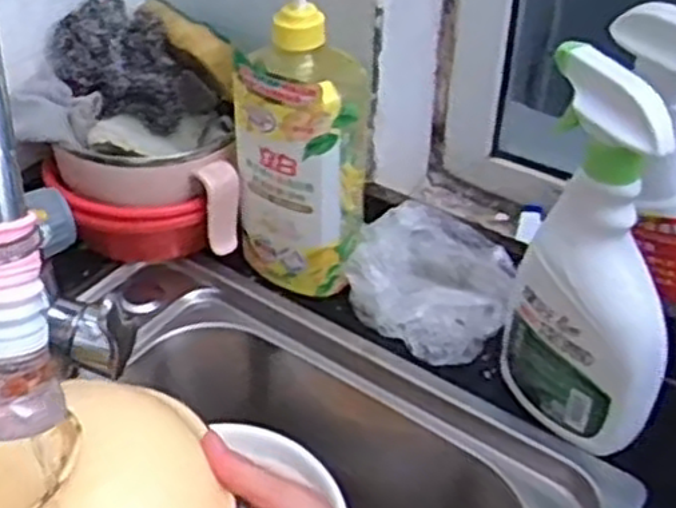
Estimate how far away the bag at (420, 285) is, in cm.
66.1
